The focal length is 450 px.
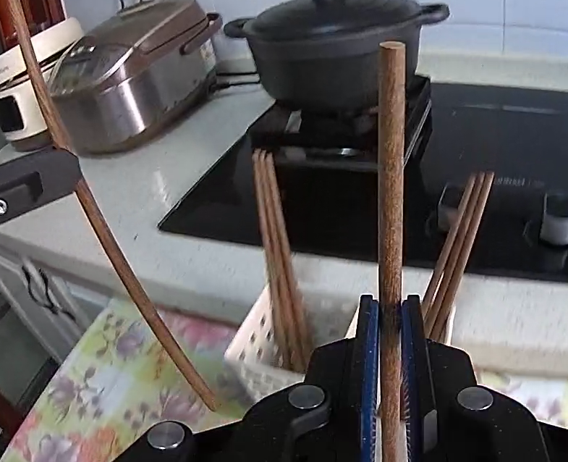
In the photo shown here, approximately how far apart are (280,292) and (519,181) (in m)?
0.313

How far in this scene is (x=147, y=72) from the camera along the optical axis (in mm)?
694

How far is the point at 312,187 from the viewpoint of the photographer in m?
0.541

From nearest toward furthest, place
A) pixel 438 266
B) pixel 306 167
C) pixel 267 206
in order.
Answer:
pixel 438 266
pixel 267 206
pixel 306 167

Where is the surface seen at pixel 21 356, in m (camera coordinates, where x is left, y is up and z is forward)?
(0.935, -0.433, 1.314)

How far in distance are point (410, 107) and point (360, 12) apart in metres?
0.144

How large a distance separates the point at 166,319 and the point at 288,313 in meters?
0.265

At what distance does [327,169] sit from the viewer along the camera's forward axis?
566 mm

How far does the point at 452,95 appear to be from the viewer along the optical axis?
26.36 inches

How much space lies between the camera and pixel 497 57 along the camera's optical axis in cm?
70.5

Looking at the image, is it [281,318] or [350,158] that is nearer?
[281,318]

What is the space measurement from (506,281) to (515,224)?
0.081m

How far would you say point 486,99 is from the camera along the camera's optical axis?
63.8cm

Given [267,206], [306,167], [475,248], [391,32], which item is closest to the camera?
[267,206]

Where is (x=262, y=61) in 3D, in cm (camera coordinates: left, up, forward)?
(3.3, 20.7, 52.8)

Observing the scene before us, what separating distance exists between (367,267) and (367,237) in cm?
4.3

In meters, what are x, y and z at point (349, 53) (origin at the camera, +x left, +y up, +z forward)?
(-0.067, 0.195, 0.462)

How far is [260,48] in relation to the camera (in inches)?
19.98

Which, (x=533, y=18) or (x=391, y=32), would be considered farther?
(x=533, y=18)

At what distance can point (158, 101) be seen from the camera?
734 mm

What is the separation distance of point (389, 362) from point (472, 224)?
0.582ft

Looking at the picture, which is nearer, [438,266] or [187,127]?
[438,266]

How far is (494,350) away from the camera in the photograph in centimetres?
32.3
